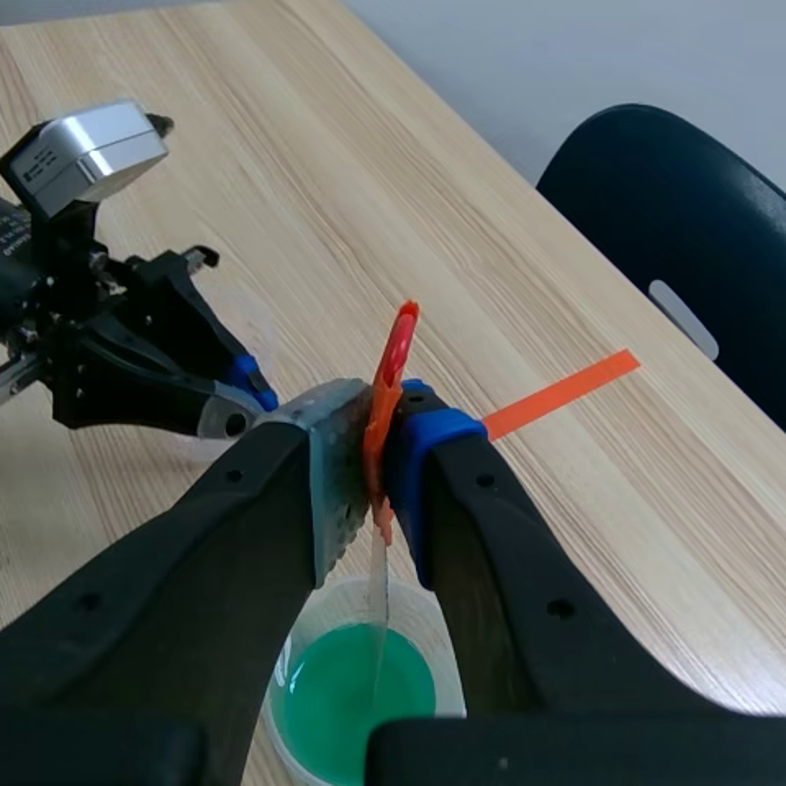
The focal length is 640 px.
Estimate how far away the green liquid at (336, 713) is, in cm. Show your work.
True size ~ 7.8 cm
Endpoints: (294, 754), (408, 643)
Size in pixels = sqrt((408 - 294)**2 + (754 - 643)**2) = 159 px
Distance from the camera = focal length * true size / size in pixels = 640 * 7.8 / 159 = 31.4 cm
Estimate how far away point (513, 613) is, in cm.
6.5
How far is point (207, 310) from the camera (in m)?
0.29
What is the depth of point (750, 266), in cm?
58.7
